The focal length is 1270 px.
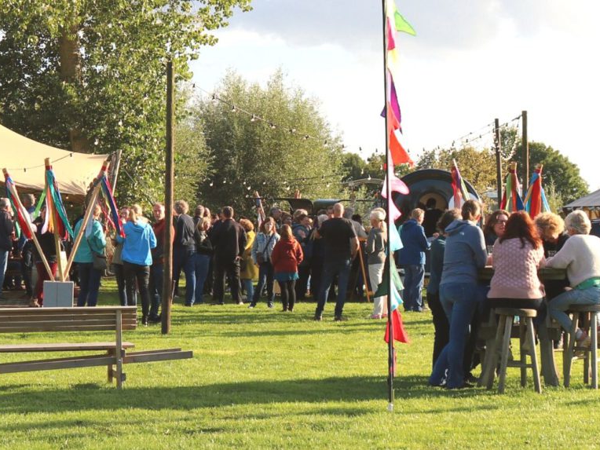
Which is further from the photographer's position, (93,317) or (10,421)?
(93,317)

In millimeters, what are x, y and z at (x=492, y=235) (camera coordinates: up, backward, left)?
(-87, -10979, -1643)

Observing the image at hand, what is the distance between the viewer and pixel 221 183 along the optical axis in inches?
1976

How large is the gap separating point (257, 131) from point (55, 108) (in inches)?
770

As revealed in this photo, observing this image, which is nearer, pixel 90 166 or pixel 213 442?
pixel 213 442

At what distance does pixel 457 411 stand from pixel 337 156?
45.4m

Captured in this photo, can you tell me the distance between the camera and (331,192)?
51549 mm

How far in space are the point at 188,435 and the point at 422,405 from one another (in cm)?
200

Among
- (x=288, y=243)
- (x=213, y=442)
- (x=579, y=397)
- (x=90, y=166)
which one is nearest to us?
(x=213, y=442)

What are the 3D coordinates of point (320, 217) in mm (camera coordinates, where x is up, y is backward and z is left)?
(116, -18934, -305)

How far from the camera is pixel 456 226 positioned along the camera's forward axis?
9.84 meters

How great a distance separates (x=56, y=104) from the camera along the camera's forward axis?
99.6ft

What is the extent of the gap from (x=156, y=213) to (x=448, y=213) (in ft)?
20.5

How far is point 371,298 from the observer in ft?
61.6

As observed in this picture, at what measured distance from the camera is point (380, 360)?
38.3ft

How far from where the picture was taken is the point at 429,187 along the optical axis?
88.3ft

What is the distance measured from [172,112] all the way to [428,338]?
12.8 ft

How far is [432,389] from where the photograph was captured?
9.67m

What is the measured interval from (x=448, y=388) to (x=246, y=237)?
33.2 ft

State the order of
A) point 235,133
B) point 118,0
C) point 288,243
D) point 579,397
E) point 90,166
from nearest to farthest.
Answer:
point 579,397 → point 288,243 → point 90,166 → point 118,0 → point 235,133

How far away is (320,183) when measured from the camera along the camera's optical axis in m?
50.3

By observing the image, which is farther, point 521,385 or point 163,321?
point 163,321

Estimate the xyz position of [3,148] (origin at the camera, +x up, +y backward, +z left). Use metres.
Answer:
(1.33, -22.02, 5.18)
